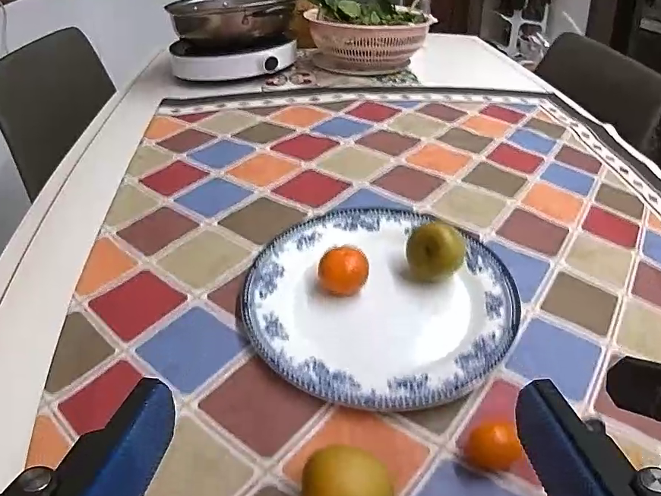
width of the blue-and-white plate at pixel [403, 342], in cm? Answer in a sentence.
To fit around the blue-and-white plate at pixel [403, 342], the fingers should spread 21.2 cm.
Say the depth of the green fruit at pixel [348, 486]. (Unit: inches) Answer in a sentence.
The green fruit at pixel [348, 486] appears at a camera distance of 8.3 in.
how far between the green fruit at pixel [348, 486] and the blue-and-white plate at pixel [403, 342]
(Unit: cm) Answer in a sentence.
The straight-line distance between the green fruit at pixel [348, 486] and the blue-and-white plate at pixel [403, 342] is 14.1 cm.
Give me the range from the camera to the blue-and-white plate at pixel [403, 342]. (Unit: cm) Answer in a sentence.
The blue-and-white plate at pixel [403, 342] has a depth from the camera of 33.5 cm.
